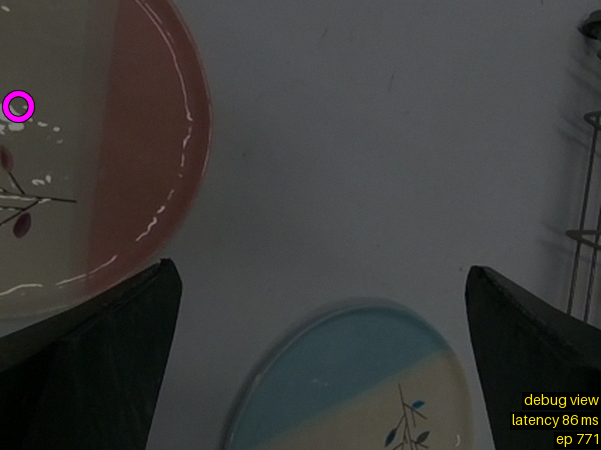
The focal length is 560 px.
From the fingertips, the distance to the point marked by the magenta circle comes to two hundred thirteen millimetres.
